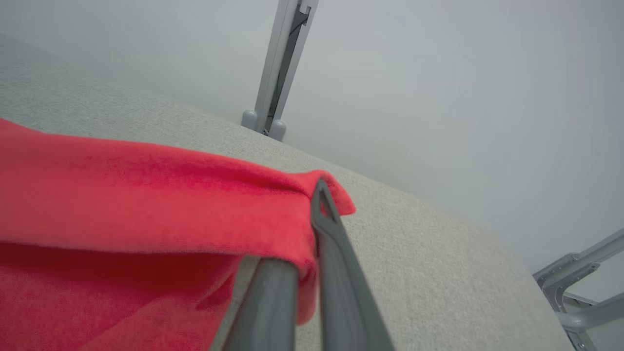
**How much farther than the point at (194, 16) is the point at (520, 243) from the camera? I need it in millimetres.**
198

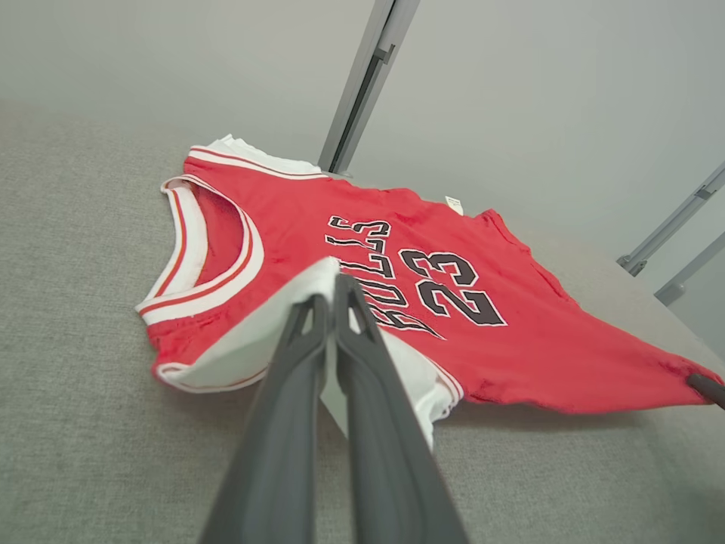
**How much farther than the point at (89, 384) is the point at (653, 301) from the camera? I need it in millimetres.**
368

